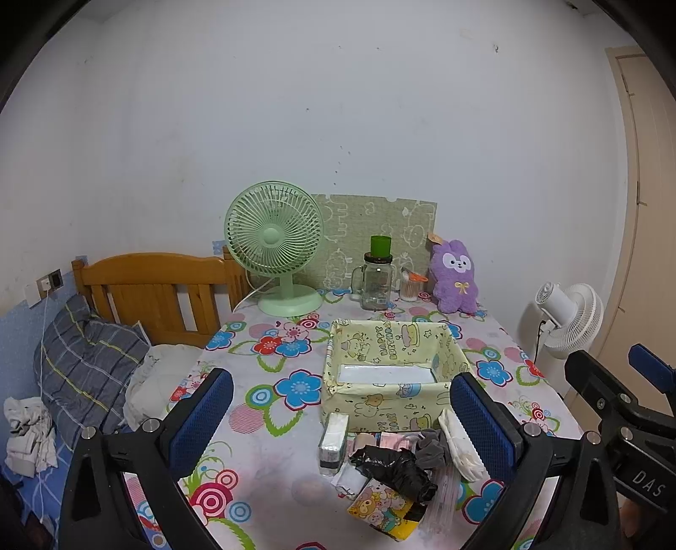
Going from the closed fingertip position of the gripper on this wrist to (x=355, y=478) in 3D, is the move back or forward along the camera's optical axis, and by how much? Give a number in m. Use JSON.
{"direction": "forward", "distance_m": 0.114}

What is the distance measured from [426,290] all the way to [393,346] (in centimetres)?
42.4

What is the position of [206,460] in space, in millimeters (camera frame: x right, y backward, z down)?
(-176, -256, 215)

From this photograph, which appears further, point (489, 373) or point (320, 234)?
point (320, 234)

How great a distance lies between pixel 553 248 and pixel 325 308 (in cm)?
87.1

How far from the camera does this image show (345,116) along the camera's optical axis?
598 mm

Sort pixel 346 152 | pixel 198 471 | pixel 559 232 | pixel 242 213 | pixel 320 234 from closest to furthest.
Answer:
pixel 198 471
pixel 242 213
pixel 320 234
pixel 346 152
pixel 559 232

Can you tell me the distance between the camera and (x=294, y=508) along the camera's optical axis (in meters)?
0.216

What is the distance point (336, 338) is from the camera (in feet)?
1.296

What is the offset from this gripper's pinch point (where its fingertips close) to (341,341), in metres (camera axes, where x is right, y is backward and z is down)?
(0.001, -0.297, 0.041)

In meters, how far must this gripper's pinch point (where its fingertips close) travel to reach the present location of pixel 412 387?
0.185

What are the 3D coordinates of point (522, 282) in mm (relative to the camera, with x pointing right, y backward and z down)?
(670, -786, -47)

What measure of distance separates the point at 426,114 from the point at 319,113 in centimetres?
30.5

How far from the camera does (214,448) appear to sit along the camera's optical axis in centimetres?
27.7

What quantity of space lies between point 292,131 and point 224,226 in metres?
0.348

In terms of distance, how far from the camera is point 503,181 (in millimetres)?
652

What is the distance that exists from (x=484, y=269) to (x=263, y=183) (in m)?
0.714

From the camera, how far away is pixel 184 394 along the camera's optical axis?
1.188 feet

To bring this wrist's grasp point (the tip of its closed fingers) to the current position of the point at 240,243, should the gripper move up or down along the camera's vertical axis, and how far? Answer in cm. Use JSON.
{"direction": "up", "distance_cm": 14.7}

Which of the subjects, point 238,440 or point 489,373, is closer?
point 238,440

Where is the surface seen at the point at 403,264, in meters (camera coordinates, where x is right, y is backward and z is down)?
(0.192, -0.773, -0.095)

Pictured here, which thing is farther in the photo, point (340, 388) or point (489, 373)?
point (489, 373)

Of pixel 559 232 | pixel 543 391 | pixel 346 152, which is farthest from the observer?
pixel 559 232

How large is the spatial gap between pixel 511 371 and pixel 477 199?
1.713 ft

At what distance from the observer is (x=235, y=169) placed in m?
0.654

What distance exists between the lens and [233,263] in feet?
2.363

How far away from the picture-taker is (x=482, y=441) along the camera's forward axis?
73 mm
